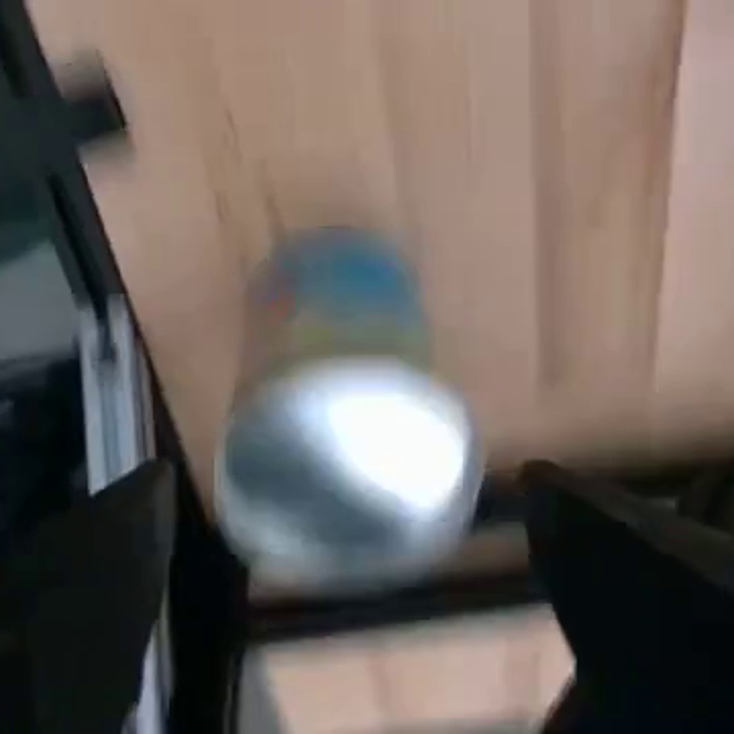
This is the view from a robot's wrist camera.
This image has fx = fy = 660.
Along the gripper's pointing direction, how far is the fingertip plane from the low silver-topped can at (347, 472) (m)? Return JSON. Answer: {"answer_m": 0.041}
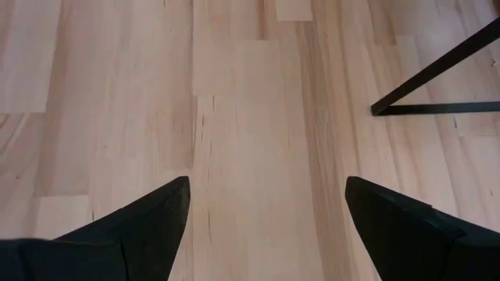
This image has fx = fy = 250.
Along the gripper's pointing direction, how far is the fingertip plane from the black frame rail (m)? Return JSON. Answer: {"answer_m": 0.062}
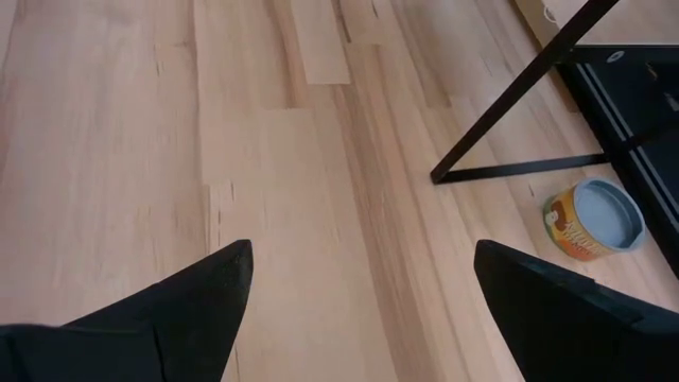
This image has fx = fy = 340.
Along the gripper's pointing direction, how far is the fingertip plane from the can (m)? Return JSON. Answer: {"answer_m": 0.154}
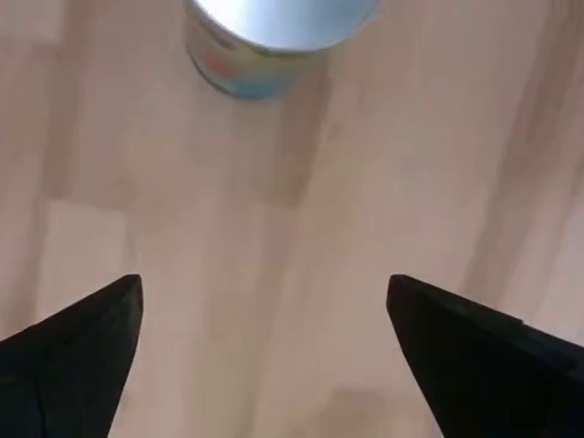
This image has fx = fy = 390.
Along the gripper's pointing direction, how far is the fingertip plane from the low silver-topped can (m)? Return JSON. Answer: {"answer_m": 0.025}
